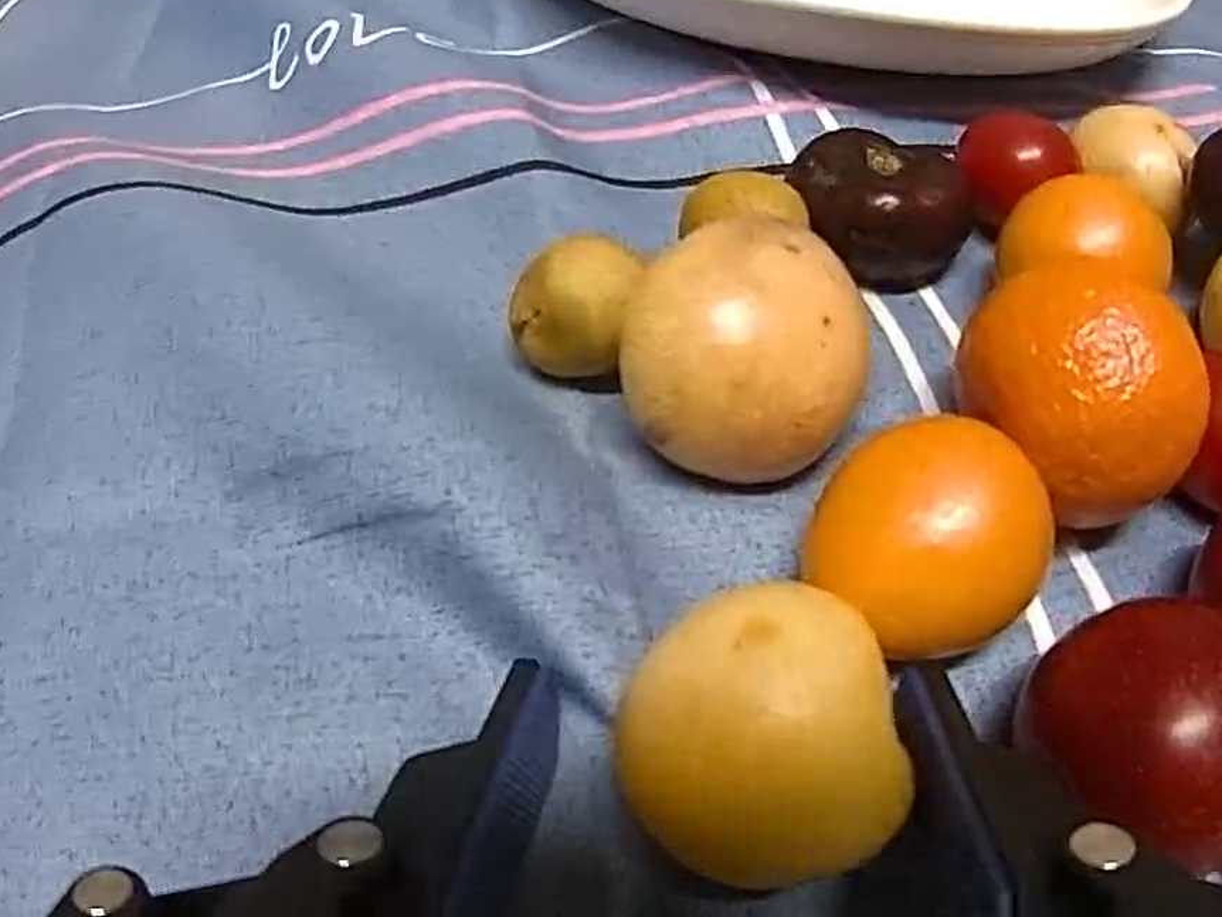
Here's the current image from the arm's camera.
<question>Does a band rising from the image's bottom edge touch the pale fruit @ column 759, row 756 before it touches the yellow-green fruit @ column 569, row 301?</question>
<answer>yes</answer>
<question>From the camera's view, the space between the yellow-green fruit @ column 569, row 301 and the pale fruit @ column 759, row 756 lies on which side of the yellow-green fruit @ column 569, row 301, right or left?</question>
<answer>right</answer>
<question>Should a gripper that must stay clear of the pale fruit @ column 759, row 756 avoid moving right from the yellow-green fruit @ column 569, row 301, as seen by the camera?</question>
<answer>yes</answer>
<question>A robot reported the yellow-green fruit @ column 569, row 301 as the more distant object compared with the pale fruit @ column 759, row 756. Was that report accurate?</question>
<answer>yes</answer>
